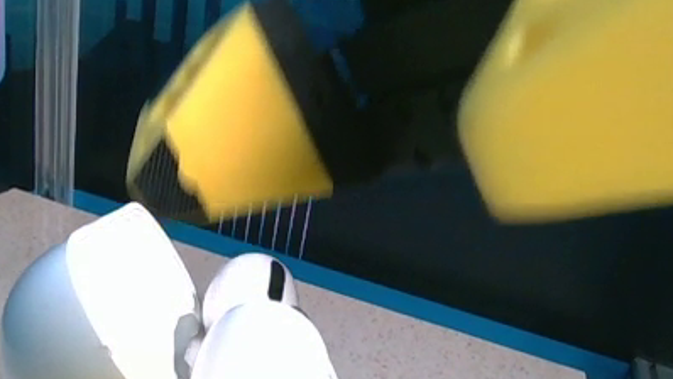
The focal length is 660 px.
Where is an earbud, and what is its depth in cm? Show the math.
Pixel: (261, 369)
Edges: (191, 376), (330, 376)
Span in the image = 330 - 191 = 139 px
Real span ~ 1.4 cm
Depth = focal length * real span / span in the image = 660 * 1.4 / 139 = 6.6 cm
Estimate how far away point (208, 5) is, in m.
0.75
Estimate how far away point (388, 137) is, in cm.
19.5
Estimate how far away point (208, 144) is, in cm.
16.6
